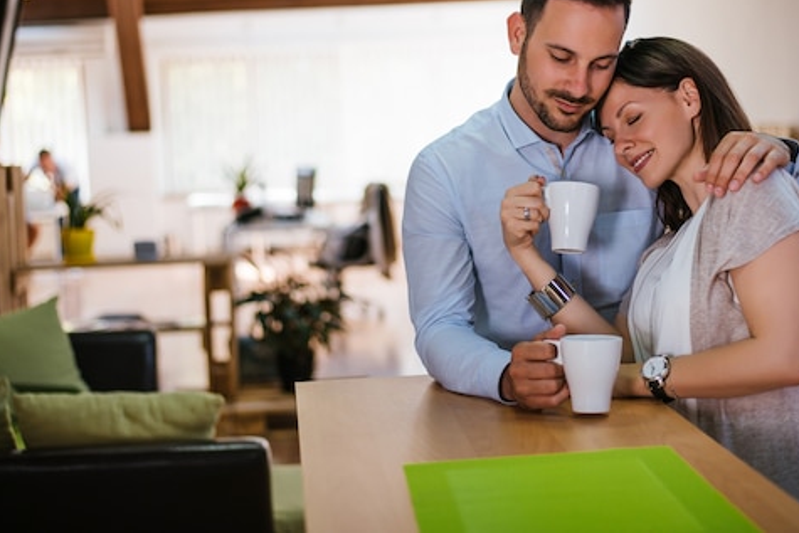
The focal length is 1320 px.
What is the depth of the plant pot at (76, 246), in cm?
647.3
